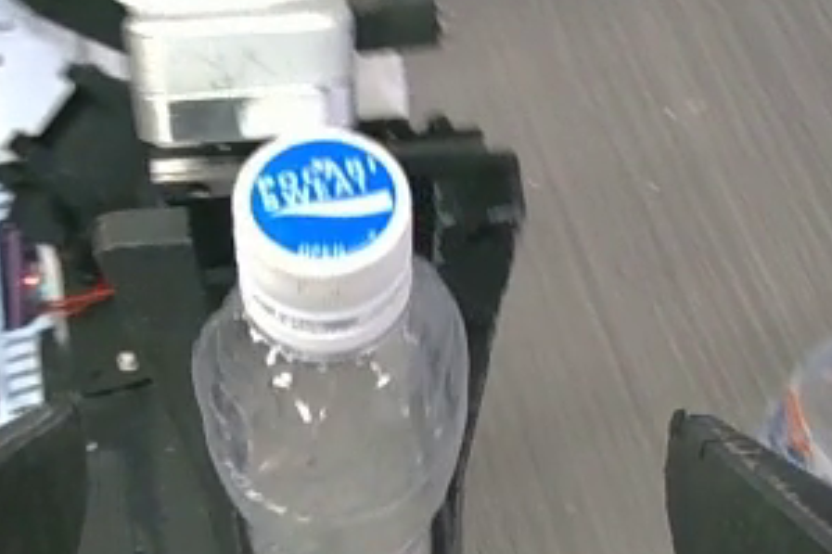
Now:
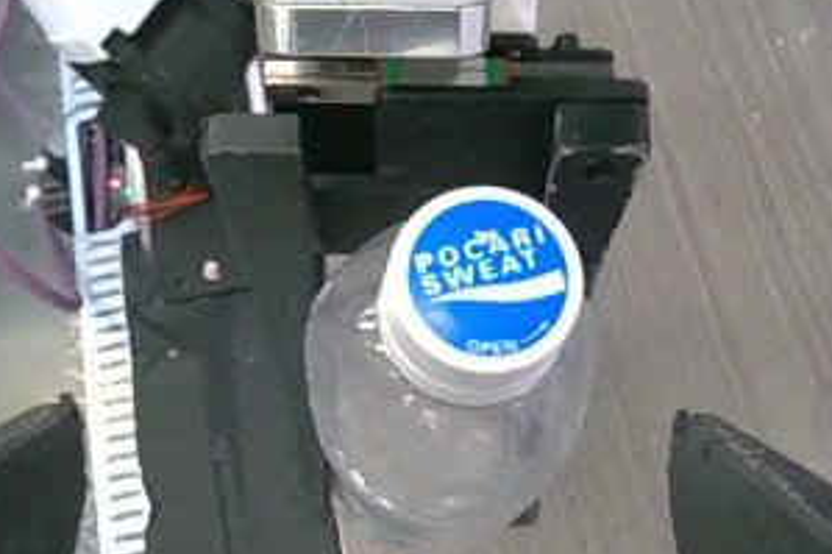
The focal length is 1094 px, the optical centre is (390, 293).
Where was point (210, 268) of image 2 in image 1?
[125, 360]
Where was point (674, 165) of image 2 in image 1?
[576, 239]
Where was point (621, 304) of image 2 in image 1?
[531, 374]
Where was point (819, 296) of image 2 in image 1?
[721, 356]
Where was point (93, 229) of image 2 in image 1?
[9, 327]
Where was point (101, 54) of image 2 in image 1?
[5, 156]
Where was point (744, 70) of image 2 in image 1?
[638, 143]
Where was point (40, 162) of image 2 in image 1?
out of view
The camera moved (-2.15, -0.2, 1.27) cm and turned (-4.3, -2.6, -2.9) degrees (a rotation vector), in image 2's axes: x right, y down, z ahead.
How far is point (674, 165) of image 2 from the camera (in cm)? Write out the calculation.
Match in image 1: (576, 239)
Lens distortion: small
Corrected for the turn = (576, 239) rotated by (4.3, 2.6, 2.9) degrees = (633, 166)
Shift in x = 633 − 674 = -41 px
Pixels from centre = 633 − 390 = 243 px
Depth = (focal length × move right − pixels from centre × move ahead) / shift = (1094 × (-2.15) − 243 × 1.27) / (-41) = (-2352.1 − 308.61) / (-41) = -2660.71 / (-41) = 64.9 cm
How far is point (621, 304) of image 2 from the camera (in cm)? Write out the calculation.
Match in image 1: (531, 374)
Lens distortion: small
Corrected for the turn = (531, 374) rotated by (4.3, 2.6, 2.9) degrees = (579, 300)
Shift in x = 579 − 621 = -42 px
Pixels from centre = 579 − 390 = 189 px
Depth = (focal length × move right − pixels from centre × move ahead) / shift = (1094 × (-2.15) − 189 × 1.27) / (-42) = (-2352.1 − 240.03) / (-42) = -2592.13 / (-42) = 61.7 cm
